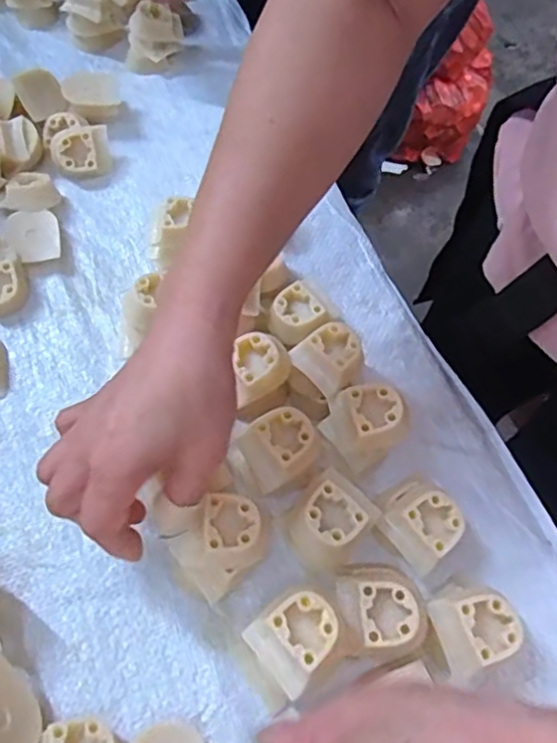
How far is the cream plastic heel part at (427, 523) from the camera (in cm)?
36.1
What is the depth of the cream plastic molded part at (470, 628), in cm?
33.4
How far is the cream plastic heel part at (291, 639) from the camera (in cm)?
30.9
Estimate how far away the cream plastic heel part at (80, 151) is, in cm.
49.9
